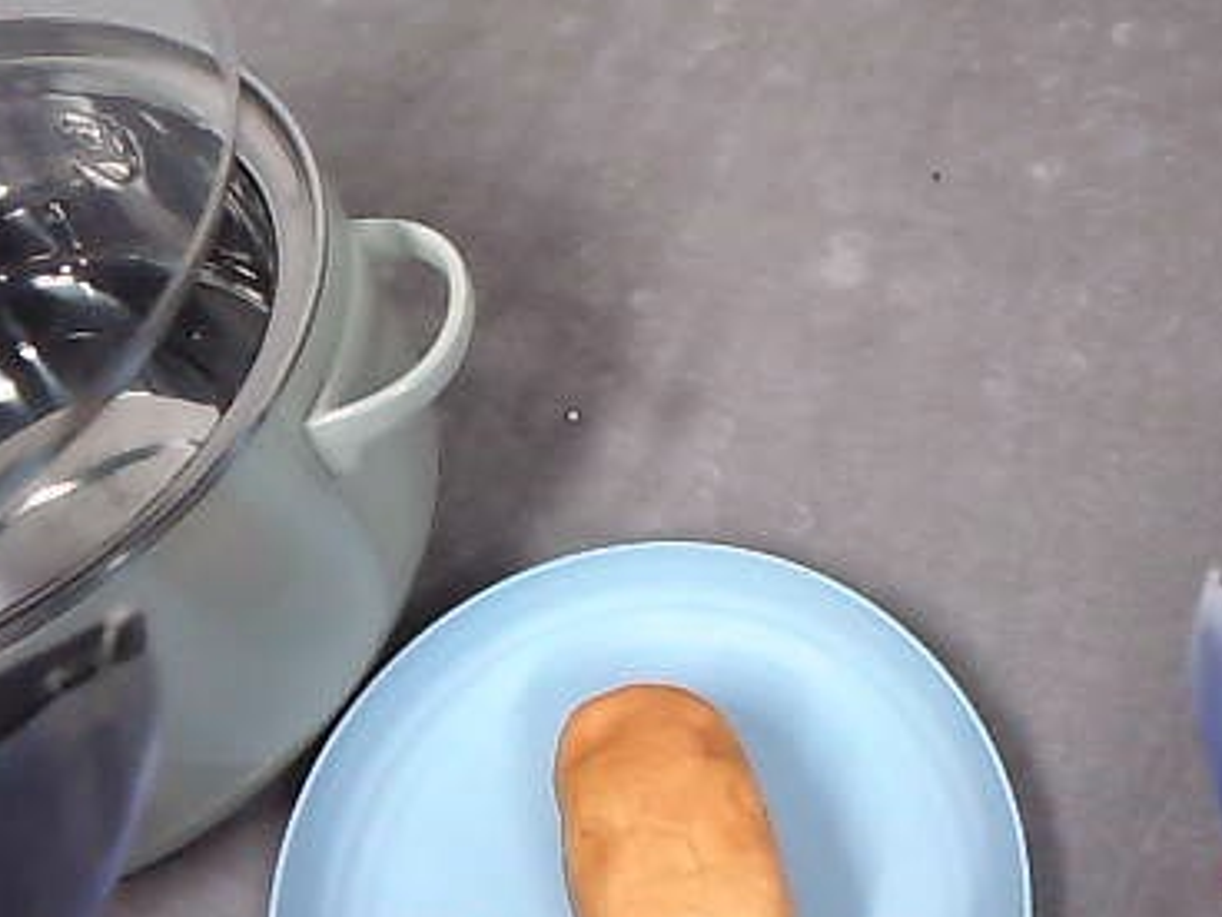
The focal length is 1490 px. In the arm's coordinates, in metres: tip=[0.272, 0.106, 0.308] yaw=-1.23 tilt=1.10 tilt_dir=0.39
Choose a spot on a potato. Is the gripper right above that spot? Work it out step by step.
Potato: at (672, 848)
Where the gripper would land: below the picture
Error right in the picture ≈ -0.022 m
Error up in the picture ≈ 0.085 m
Picture right, in the arm's axes = (cos(yaw), sin(yaw)) = (cos(-1.23), sin(-1.23)) = (0.334, -0.942)
Picture up, in the arm's axes = (-sin(yaw), cos(yaw)) = (0.942, 0.334)
Move = error right × picture right + error up × picture up = -0.022 × (0.334, -0.942) + 0.085 × (0.942, 0.334) = (0.073, 0.049) m
Goal = tip + move = (0.272, 0.106) + (0.073, 0.049) = (0.345, 0.155) m
Length of the move = √(0.073² + 0.049²) = 0.088 m
Lined up (within 0.02 m)? 0.088 ≥ 0.02, so no
